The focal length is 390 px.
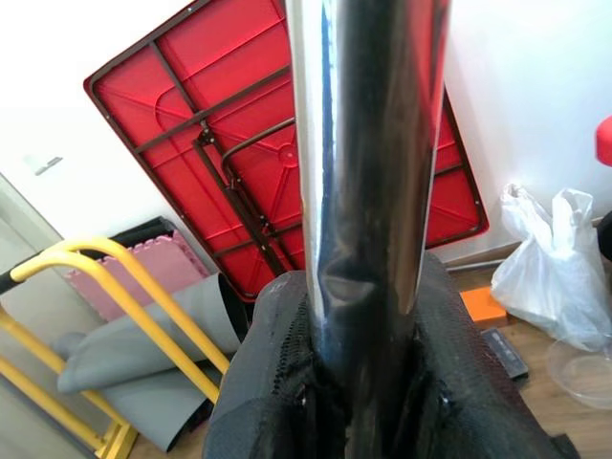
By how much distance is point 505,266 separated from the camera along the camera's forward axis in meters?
1.058

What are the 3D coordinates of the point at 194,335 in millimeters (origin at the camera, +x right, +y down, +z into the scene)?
(-347, 340, 1210)

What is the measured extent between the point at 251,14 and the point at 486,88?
62.0 centimetres

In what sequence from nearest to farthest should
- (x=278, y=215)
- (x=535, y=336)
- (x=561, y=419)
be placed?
(x=561, y=419), (x=535, y=336), (x=278, y=215)

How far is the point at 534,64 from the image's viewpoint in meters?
0.959

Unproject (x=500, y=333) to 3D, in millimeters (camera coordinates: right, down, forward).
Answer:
(527, 291, 1055)

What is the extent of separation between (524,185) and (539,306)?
0.351m

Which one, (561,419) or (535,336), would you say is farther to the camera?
(535,336)

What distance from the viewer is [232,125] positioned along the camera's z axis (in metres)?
1.096

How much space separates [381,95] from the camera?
0.233 feet

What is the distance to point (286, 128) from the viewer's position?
1.070 meters

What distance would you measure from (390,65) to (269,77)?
101.0cm

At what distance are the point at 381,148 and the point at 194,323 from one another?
4.050 ft

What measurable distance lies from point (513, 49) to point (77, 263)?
4.080 feet

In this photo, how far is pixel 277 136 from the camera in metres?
1.087

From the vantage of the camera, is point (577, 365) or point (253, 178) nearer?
point (577, 365)

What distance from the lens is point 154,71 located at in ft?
3.446

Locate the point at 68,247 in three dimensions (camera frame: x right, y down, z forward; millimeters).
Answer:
(-651, 58, 1061)

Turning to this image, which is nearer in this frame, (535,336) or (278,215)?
(535,336)

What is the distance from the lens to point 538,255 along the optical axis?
0.976 meters

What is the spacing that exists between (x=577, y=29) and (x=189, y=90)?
968 mm

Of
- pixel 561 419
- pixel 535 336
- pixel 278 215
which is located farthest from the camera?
pixel 278 215

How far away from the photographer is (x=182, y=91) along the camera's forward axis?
1.060 meters
